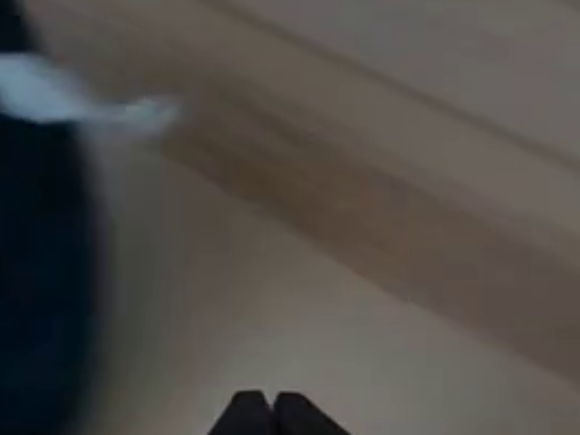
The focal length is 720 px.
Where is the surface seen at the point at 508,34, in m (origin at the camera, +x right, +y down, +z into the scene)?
(0.059, -0.049, 0.212)

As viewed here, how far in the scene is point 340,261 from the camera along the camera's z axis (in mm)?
203

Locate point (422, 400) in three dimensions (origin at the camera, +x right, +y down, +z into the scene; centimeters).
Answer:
(3.3, 4.6, 18.4)

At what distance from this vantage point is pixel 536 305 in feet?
0.604

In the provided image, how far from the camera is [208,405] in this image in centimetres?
20.0

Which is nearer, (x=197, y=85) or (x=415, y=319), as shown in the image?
(x=415, y=319)

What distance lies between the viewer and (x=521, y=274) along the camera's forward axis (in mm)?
188

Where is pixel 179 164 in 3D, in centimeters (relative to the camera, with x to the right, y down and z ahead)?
(-3.6, -1.7, 23.1)

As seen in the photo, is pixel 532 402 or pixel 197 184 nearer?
pixel 532 402

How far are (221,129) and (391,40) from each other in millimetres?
57

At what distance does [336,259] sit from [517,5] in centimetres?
8.6

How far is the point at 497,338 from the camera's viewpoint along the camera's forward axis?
18.4 cm

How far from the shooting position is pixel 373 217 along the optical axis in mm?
205

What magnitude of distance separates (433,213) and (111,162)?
0.351 feet

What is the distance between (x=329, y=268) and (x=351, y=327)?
18 mm

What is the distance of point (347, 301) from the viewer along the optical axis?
199 millimetres

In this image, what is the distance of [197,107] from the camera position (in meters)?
0.236

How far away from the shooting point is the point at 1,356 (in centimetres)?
20.8

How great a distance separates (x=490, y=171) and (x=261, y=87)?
75 millimetres

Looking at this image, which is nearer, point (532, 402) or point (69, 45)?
point (532, 402)
